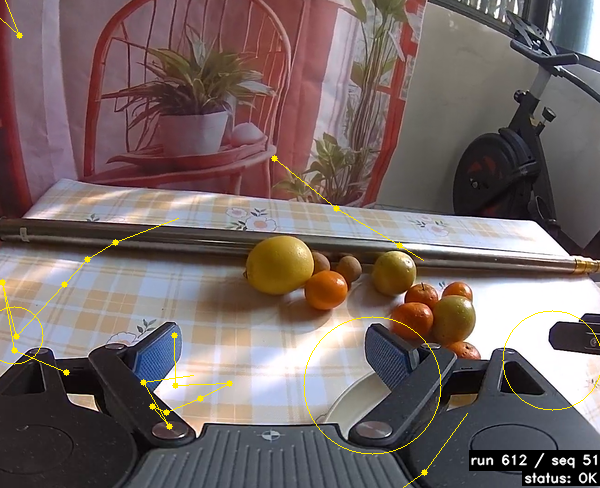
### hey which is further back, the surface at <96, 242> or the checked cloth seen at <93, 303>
surface at <96, 242>

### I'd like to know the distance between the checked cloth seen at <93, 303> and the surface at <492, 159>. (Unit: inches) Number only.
54.7

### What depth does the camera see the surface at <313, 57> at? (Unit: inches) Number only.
26.9

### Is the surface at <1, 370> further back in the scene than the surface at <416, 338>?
No

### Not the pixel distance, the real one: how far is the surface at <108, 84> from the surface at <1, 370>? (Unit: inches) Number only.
17.5

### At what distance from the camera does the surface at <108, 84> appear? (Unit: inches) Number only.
17.4

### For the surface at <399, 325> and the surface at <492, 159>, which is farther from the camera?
surface at <492, 159>

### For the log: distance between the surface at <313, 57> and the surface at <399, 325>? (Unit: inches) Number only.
24.5

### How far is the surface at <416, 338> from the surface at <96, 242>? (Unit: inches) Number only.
13.2

